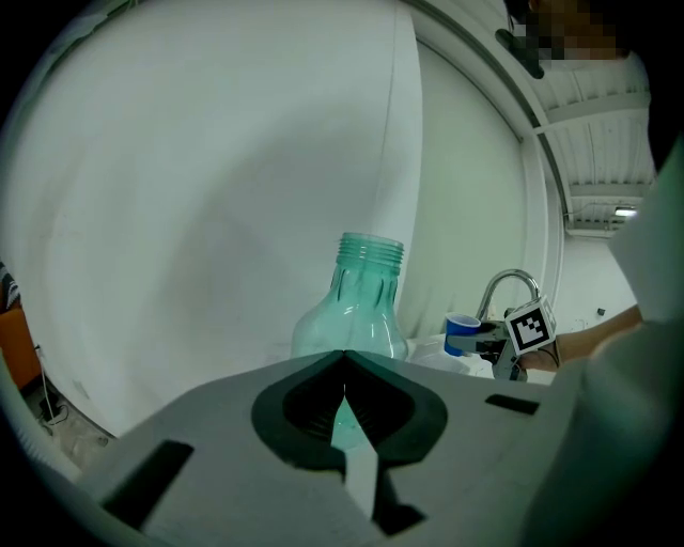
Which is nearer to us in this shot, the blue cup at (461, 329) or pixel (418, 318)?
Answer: the blue cup at (461, 329)
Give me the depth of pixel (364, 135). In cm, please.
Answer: around 24.7 centimeters
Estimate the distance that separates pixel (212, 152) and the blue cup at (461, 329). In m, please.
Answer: around 0.546 meters
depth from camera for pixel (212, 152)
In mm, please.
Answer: around 180 millimeters
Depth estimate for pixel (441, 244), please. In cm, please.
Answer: around 52.4 centimeters
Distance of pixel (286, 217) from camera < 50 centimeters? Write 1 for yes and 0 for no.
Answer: 1
